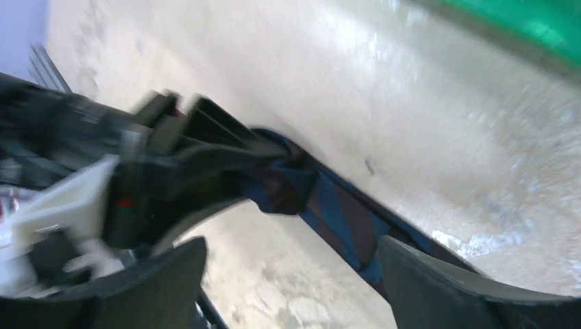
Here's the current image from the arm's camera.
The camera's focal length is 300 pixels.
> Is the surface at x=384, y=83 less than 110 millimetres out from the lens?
no
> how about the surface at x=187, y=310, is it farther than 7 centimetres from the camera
yes
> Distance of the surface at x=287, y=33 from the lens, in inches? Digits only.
9.6
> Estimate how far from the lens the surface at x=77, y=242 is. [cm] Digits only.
11.2
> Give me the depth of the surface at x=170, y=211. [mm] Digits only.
172
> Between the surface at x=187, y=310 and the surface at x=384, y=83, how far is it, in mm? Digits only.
176
